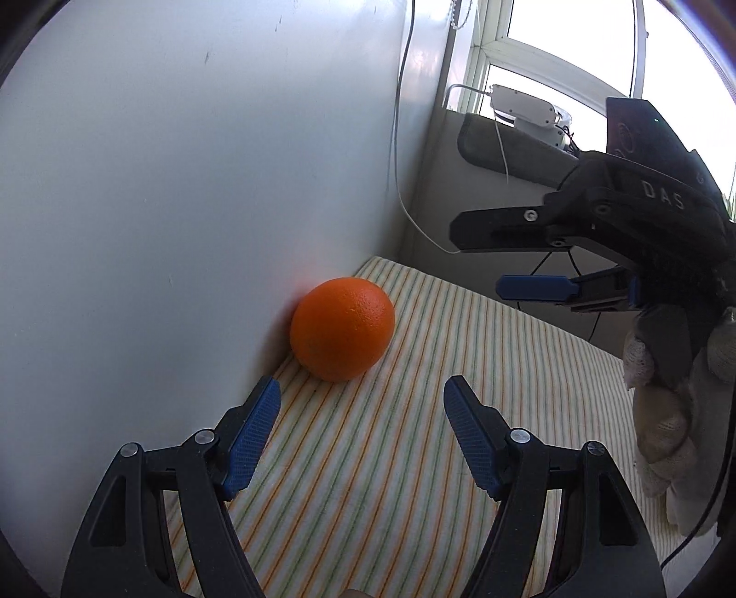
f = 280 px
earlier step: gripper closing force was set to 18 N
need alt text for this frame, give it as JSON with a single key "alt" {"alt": "Wrist camera view of an open gripper facing an orange fruit on a striped cloth, with a second gripper at the right"}
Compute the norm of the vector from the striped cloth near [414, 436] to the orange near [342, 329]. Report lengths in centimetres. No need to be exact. 8
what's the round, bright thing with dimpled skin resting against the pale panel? It's an orange or a similar citrus fruit.
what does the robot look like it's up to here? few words probably reaching to pick up the fruit
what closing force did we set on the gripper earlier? The gripper closing force was set to 18 N.
